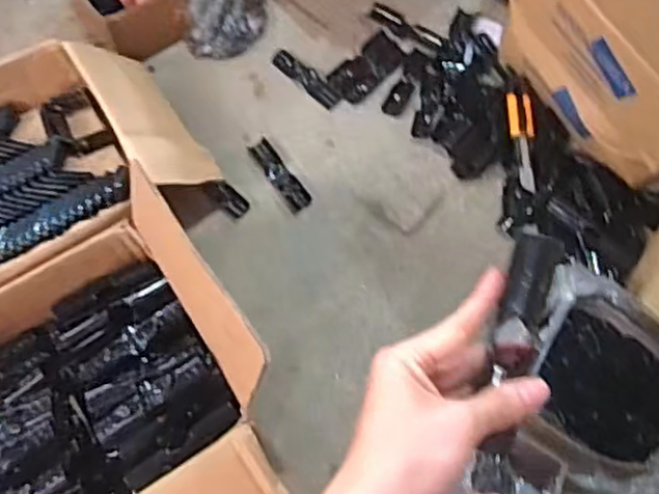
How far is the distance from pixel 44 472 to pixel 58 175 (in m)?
0.412

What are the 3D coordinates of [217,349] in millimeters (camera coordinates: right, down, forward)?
(-123, 112, 785)

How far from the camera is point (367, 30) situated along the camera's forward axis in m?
1.128

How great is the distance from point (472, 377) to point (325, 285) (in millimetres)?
535

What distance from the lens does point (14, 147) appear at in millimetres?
997

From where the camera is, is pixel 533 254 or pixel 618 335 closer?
pixel 533 254

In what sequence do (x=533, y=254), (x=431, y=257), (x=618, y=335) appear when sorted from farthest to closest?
(x=431, y=257) → (x=618, y=335) → (x=533, y=254)

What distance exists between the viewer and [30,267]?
0.851 m

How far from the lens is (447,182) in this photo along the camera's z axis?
1017mm

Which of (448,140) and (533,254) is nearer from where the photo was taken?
(533,254)

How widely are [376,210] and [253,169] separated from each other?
0.186 metres

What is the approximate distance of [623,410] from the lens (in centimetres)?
82.4

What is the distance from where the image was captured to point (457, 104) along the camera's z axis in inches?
41.12

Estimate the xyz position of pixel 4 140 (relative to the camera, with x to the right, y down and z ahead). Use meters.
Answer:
(-0.453, -0.148, 1.007)

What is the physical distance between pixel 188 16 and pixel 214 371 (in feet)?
1.948

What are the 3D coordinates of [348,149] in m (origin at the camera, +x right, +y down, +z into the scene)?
(0.028, -0.143, 1.045)

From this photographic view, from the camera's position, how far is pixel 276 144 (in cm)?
104.6

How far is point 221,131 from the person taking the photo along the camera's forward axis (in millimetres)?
1053

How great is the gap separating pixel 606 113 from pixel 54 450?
0.756 metres

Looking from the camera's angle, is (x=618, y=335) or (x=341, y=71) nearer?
(x=618, y=335)

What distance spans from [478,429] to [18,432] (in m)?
0.570

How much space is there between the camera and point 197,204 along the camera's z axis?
99.7 cm

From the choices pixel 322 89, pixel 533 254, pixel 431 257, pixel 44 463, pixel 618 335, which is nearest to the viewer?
pixel 533 254
